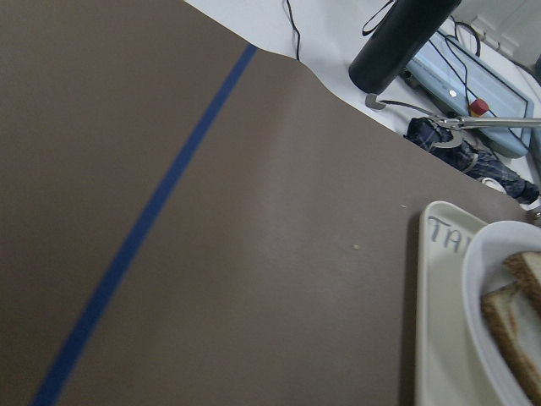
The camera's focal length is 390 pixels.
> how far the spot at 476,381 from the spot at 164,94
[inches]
Roughly 13.4 inches.
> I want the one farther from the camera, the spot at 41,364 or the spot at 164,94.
Probably the spot at 164,94.
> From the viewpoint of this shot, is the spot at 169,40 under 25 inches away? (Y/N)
Y
